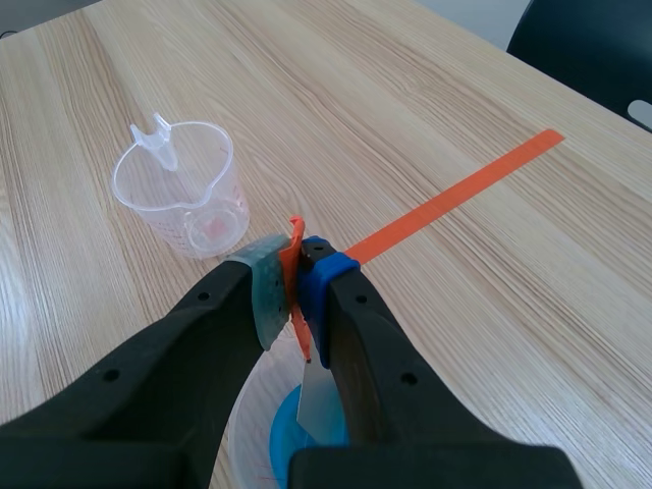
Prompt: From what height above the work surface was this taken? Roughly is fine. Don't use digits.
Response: eleven inches

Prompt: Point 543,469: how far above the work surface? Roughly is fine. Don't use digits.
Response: nine inches

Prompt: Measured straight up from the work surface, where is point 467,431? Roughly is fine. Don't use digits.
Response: nine inches

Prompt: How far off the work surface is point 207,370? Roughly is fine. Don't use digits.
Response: eight inches

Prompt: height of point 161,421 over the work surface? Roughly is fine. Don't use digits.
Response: eight inches

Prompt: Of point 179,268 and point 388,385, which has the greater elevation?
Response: point 388,385

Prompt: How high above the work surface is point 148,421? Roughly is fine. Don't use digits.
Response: nine inches

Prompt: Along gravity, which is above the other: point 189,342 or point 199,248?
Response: point 189,342

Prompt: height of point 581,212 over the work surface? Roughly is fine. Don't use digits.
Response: zero inches

